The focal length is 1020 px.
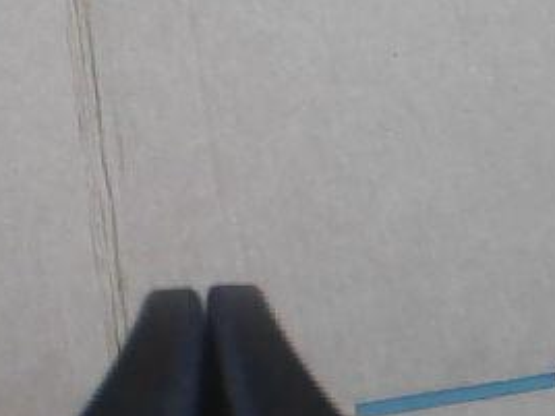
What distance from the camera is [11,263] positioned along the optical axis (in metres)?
0.261

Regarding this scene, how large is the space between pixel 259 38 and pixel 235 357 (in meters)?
0.202

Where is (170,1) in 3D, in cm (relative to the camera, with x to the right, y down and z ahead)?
(-3.0, -5.9, 28.6)

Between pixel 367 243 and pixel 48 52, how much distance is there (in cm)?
10.2

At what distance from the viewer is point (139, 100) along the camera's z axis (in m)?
0.278

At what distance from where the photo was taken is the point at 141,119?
27.7 centimetres

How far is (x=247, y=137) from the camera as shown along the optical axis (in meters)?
0.285

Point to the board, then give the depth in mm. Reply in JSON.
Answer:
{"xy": [369, 61], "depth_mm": 299}

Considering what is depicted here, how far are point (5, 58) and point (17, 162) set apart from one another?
0.095ft

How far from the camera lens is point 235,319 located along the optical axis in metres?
0.108

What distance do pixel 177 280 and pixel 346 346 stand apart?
4.9 centimetres

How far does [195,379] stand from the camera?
0.097 metres

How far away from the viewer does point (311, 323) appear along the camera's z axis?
0.280 metres

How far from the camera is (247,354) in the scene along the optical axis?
0.327ft

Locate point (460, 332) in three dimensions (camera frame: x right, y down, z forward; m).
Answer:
(0.050, 0.033, 0.291)
